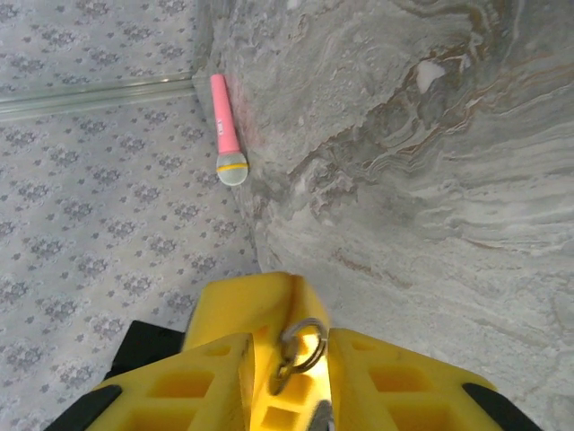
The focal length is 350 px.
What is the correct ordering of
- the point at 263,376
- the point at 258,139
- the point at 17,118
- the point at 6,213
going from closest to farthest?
the point at 263,376, the point at 258,139, the point at 6,213, the point at 17,118

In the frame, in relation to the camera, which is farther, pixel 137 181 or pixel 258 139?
pixel 137 181

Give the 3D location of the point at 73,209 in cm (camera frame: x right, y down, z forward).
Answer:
(-41.6, -1.2, 67.1)

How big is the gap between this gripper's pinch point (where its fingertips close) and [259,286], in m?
0.024

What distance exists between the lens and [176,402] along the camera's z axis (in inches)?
2.35

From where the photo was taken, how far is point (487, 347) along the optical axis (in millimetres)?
237

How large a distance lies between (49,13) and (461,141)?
66.4 centimetres

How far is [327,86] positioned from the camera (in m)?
0.321

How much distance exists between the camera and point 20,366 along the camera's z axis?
57.2 cm

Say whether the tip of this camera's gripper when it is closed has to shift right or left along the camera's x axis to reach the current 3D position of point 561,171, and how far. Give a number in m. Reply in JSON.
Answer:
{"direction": "right", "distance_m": 0.131}

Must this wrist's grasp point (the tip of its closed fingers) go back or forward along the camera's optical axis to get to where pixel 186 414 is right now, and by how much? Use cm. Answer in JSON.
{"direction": "back", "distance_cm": 3.5}

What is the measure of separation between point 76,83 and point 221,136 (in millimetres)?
386

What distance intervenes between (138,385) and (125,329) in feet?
2.139

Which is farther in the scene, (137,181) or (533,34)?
(137,181)

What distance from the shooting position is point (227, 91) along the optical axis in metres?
0.574

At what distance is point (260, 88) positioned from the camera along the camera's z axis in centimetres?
45.7

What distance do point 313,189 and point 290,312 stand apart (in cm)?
30.6

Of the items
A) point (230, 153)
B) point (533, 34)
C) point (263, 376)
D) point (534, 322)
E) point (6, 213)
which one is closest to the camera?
point (263, 376)

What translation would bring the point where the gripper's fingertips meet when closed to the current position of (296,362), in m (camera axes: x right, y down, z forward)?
(0.001, 0.008, 0.011)

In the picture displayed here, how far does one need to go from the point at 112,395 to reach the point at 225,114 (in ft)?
1.788

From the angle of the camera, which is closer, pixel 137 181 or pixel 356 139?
pixel 356 139

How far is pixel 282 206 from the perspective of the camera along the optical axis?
499 millimetres

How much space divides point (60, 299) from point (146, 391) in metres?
0.682

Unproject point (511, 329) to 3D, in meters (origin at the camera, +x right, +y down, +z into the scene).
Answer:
(0.139, 0.071, 0.216)

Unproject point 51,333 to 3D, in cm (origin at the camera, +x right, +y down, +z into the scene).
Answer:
(-40.9, 20.3, 59.8)

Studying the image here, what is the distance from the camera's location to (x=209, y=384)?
0.234 feet

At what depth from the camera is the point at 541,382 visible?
207 mm
